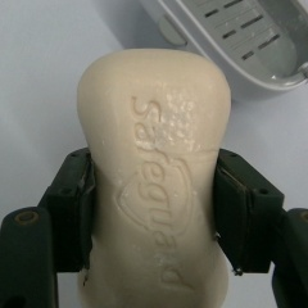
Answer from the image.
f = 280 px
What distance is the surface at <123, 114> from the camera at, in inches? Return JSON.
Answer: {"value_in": 3.1}
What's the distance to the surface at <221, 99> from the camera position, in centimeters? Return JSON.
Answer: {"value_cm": 8.7}
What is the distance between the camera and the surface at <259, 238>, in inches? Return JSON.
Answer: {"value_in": 2.9}
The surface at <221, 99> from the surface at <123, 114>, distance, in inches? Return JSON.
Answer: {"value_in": 1.2}
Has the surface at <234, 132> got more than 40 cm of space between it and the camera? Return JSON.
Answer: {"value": false}
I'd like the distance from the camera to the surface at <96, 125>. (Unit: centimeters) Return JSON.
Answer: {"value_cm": 8.1}
